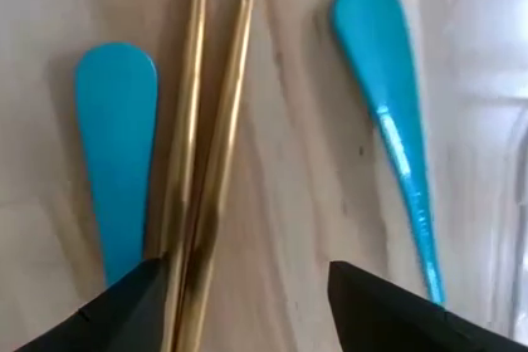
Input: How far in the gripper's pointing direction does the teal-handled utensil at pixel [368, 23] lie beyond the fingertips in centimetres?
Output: Counting only the direction the gripper points, the teal-handled utensil at pixel [368, 23] is ahead of the jaw tips by 2.6 cm.
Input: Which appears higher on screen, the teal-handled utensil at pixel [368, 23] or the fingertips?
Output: The teal-handled utensil at pixel [368, 23] is higher in the image.
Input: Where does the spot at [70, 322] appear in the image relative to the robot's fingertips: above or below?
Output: In the image, the spot at [70, 322] is below the robot's fingertips.
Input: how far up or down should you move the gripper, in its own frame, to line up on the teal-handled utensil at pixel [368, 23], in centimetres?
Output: The up/down offset of the teal-handled utensil at pixel [368, 23] from the tool axis, in the end effector's frame, is 6.3 cm up.
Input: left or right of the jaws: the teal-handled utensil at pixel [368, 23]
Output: From the hand's current position, the teal-handled utensil at pixel [368, 23] is to the right.
